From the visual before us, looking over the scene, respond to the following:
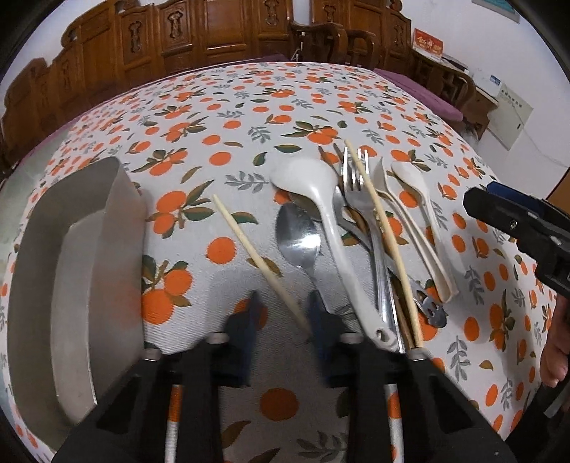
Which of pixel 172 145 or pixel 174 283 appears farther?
pixel 172 145

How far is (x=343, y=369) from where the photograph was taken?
0.064 m

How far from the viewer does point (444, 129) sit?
0.298 m

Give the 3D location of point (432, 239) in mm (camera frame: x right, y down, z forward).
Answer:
(130, -3, 161)

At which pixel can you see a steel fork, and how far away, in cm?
(360, 192), 17.1 cm

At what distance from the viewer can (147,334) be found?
11.2 cm

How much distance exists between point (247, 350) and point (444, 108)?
1.143 m

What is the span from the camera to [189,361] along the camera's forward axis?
0.215ft

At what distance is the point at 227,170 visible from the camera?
0.188 meters

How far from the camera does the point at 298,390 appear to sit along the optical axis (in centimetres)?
10.3

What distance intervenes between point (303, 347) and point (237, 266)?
0.067 meters

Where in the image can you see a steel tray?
(71, 249)

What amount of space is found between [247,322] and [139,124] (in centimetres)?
34.0

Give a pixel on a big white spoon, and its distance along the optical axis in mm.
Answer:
[328,214], 151 mm

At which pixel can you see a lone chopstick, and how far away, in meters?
(260, 264), 0.143 meters

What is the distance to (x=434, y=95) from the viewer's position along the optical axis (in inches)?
28.60

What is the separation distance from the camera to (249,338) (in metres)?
0.085

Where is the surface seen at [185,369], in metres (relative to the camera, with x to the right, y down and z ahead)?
(-0.034, 0.044, 0.061)

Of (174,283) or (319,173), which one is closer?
(174,283)

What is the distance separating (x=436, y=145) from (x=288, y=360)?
1.135 ft

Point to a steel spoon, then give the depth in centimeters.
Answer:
(299, 242), 14.5 centimeters

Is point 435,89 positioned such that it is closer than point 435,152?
No
